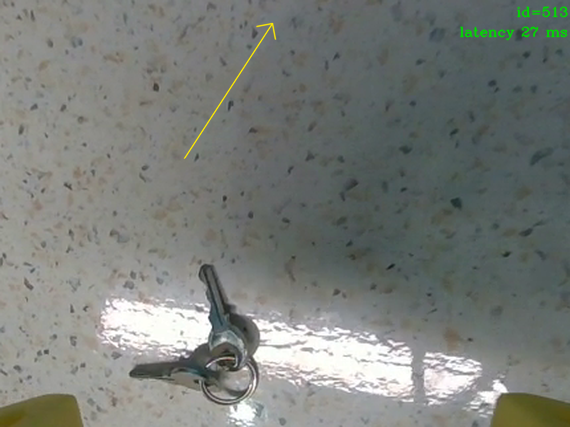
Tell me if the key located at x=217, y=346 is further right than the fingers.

Nope.

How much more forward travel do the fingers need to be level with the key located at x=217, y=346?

Measured along the approach axis, the fingertips are short of the key located at x=217, y=346 by 48 mm.

